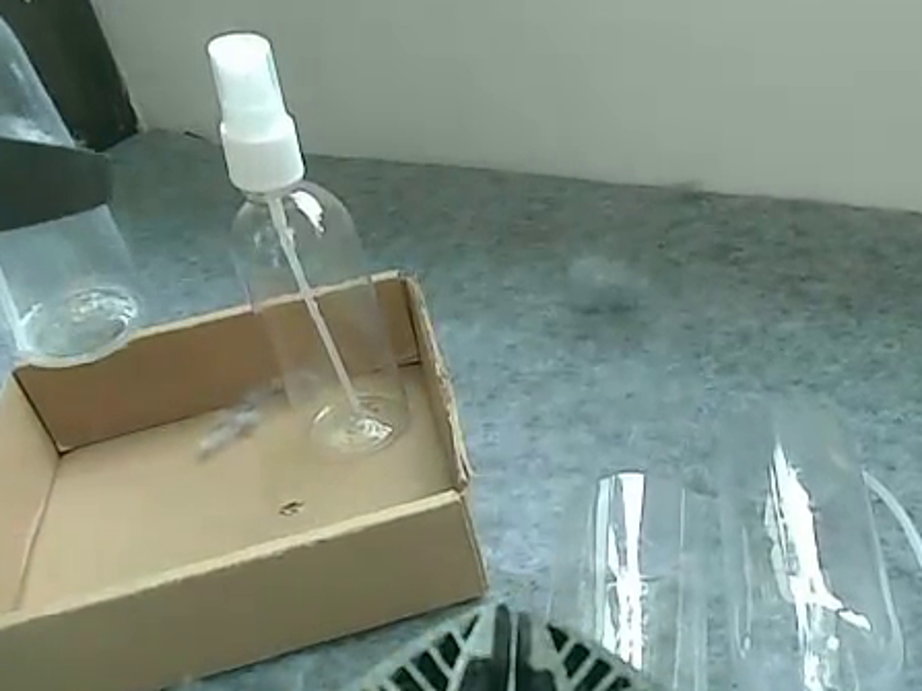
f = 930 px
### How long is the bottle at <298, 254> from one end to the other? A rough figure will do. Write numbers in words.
Six inches

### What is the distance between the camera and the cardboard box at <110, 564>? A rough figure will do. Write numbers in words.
Twelve inches

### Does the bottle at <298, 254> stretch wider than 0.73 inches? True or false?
True

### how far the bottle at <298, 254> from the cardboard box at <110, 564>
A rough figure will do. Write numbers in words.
Five inches

